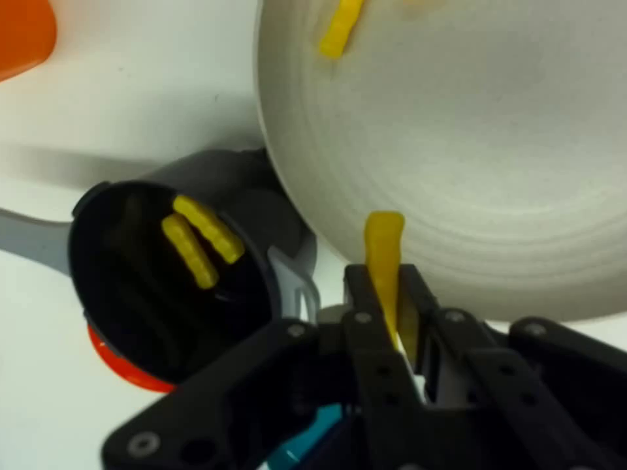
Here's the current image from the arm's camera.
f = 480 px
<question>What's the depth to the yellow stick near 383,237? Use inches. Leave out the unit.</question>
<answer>6.8</answer>
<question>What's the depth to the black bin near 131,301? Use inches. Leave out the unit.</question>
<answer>10.6</answer>
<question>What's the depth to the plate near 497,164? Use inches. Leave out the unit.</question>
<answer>9.9</answer>
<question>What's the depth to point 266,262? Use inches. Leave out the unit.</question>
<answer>7.8</answer>
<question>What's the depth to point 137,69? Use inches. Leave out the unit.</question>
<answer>10.8</answer>
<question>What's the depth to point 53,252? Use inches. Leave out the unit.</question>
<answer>9.8</answer>
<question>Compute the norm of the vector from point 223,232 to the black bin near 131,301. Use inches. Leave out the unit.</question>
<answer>2.6</answer>
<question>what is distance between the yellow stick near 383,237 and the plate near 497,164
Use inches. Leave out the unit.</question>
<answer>4.3</answer>
